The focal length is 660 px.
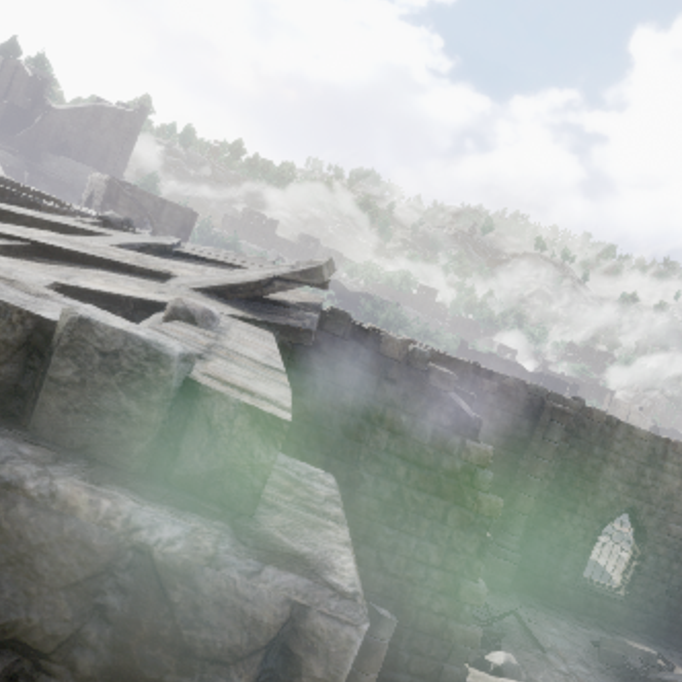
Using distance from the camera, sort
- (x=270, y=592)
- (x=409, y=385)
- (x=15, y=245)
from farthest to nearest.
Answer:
(x=409, y=385) > (x=15, y=245) > (x=270, y=592)

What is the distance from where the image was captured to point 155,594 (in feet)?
5.48

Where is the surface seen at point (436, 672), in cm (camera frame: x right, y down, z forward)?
(189, 633, 1258)

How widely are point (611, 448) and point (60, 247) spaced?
20146mm

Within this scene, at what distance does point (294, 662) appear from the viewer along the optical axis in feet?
5.59

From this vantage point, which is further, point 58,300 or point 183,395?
point 58,300

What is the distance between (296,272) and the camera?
668 centimetres

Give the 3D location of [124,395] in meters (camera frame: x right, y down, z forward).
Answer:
(-0.60, 0.15, 1.94)

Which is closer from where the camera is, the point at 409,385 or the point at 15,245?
the point at 15,245

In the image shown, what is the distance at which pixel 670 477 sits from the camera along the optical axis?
2266 centimetres

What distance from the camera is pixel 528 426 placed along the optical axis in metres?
22.2

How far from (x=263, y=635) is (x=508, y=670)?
49.3 ft

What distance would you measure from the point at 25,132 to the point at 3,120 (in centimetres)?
512

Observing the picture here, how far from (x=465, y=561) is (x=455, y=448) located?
218cm

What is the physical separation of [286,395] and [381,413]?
32.0 ft

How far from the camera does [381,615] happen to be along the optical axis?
9302mm

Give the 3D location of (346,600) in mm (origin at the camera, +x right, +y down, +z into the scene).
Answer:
(23, 677, 1737)

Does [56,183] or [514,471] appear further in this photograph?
[56,183]

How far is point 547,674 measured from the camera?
17025mm

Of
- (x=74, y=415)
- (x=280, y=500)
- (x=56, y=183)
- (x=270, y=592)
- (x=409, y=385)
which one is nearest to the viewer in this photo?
(x=270, y=592)

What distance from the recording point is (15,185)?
20545mm

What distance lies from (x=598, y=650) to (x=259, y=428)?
21062 millimetres

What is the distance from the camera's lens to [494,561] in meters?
21.8
